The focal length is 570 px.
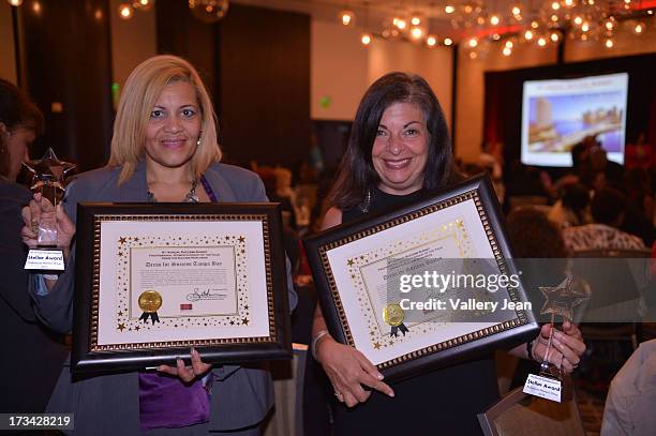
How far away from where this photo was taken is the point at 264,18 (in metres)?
12.9

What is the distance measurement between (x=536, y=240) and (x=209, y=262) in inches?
108

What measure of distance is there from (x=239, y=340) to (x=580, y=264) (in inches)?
112

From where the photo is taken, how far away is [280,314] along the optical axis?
177cm

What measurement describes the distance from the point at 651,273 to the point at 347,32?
1324 centimetres

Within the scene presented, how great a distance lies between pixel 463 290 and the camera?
1706 millimetres

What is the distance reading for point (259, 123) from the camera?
13.1 metres

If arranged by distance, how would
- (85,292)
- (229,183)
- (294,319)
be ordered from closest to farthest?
(85,292)
(229,183)
(294,319)

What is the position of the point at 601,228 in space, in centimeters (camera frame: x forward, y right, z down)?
(449, 217, 9)

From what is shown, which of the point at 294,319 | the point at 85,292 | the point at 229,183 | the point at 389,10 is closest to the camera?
the point at 85,292

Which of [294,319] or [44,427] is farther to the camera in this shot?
[294,319]

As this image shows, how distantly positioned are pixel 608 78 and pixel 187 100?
12.8 meters

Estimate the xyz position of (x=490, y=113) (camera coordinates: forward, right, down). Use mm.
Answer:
(17219, 4945, -3199)

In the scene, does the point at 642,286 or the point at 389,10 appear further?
the point at 389,10

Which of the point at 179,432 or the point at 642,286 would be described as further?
the point at 642,286

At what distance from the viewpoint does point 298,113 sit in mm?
13688

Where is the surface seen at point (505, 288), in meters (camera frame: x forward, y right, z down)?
(1.66, 0.52, 0.21)

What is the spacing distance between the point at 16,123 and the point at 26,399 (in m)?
1.07

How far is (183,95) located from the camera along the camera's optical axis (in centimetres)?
200

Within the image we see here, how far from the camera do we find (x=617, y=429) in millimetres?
1752

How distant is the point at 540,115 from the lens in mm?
15836

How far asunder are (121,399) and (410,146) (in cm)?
125

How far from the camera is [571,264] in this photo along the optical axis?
354 centimetres
